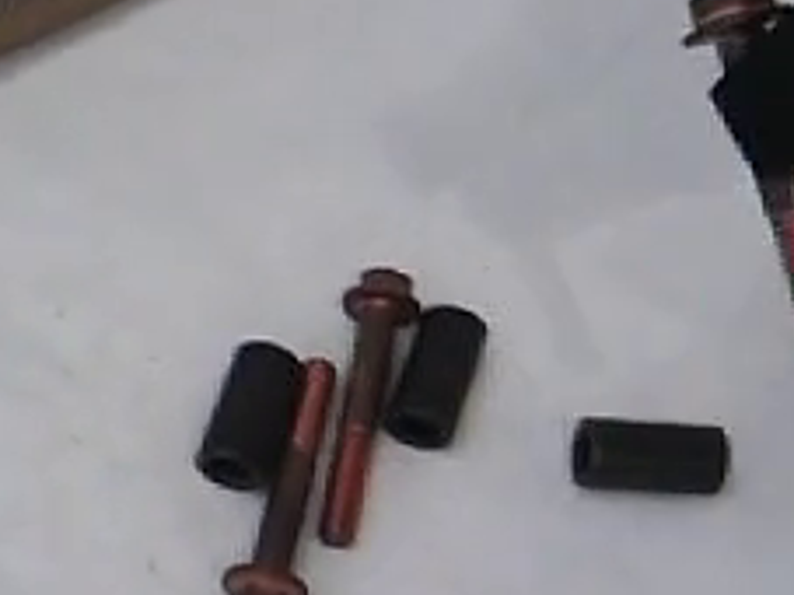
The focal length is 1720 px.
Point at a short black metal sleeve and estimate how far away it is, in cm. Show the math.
Position in the image: (253, 421)
Endpoints: (227, 488), (281, 348)
Span in pixels = √((281 − 227)² + (488 − 348)²) = 150 px
Actual span ≈ 3.7 cm
Distance = focal length × actual span ÷ span in pixels = 1720 × 3.7 ÷ 150 = 42.4 cm
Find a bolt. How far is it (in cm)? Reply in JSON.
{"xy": [383, 302], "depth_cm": 43.5}
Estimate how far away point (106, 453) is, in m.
0.42
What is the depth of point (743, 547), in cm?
42.4
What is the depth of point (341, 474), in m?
0.41
